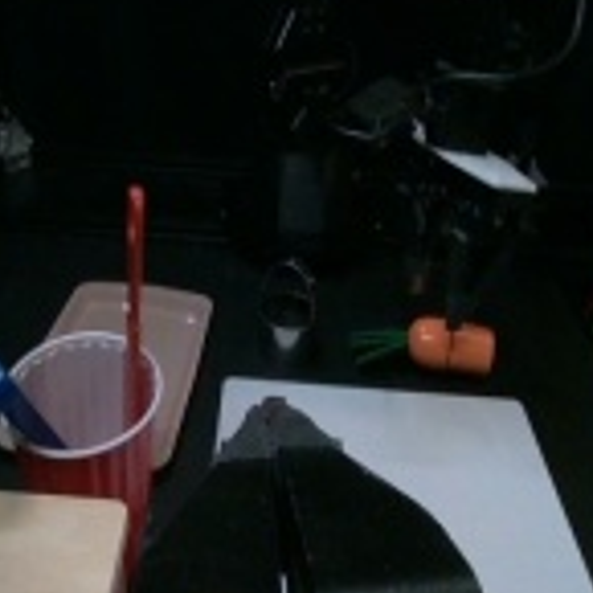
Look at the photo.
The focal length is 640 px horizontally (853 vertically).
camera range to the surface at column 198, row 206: 81.0 centimetres
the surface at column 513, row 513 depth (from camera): 48.2 centimetres
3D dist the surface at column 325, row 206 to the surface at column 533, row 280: 24.2 centimetres
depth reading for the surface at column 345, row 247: 71.7 centimetres
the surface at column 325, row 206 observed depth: 72.5 centimetres
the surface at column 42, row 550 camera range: 29.0 centimetres
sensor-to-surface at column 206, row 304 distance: 64.4 centimetres
